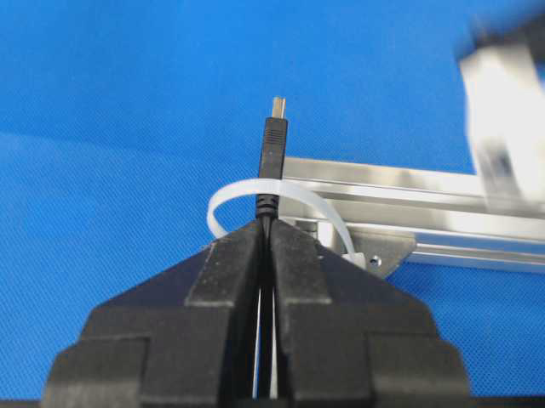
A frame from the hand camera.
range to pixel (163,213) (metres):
0.230
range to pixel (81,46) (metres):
0.271
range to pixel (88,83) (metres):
0.260
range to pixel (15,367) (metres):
0.196
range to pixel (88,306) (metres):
0.208
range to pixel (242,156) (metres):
0.247
